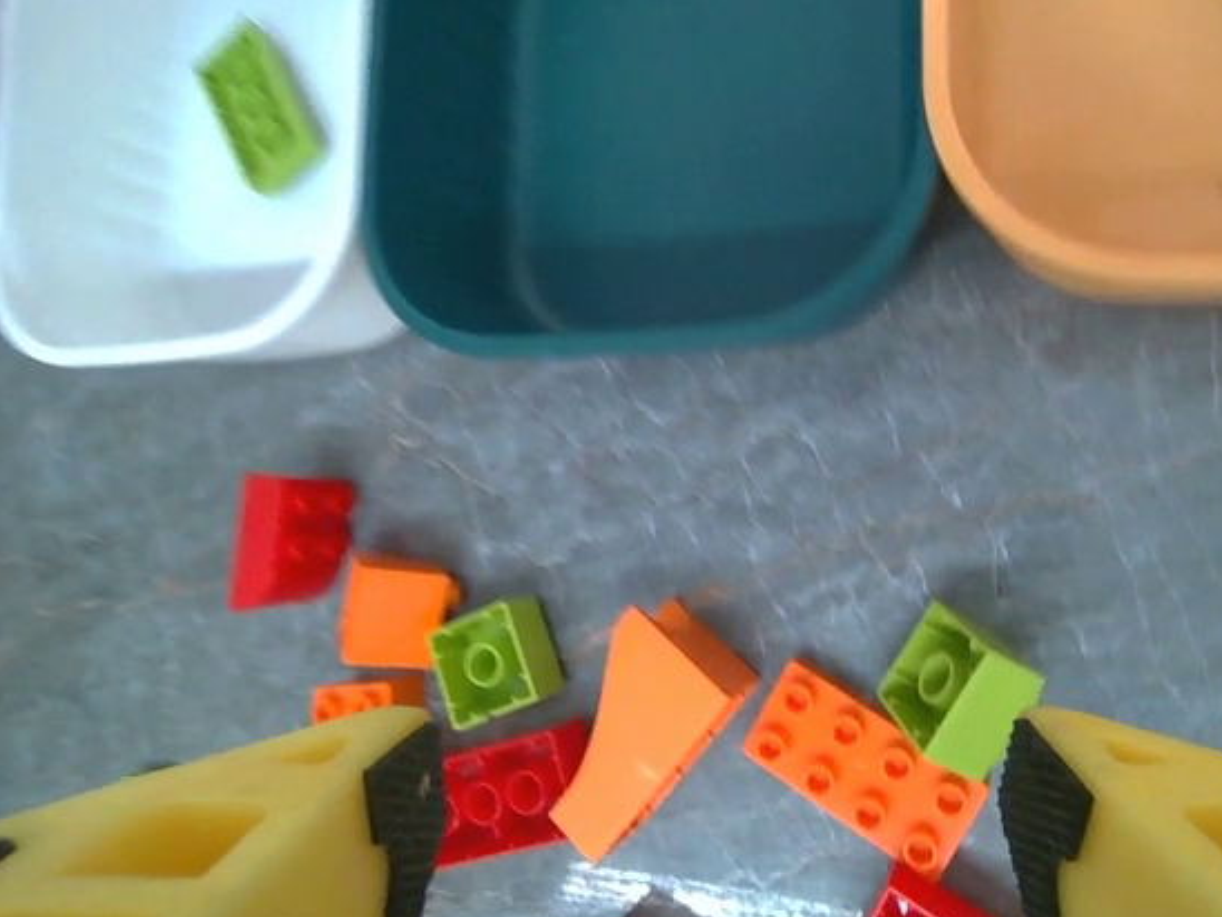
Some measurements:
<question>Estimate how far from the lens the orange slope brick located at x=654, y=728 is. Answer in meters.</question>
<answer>Somewhere near 0.241 m.</answer>
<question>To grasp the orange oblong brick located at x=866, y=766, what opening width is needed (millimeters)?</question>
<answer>Probably around 31 mm.</answer>
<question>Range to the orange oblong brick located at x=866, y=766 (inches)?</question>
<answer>I'd estimate 9.5 in.</answer>
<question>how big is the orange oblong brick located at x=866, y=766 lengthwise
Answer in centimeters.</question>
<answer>About 6.3 cm, I think.</answer>
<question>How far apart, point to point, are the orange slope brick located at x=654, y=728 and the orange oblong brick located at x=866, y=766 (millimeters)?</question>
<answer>~60 mm</answer>
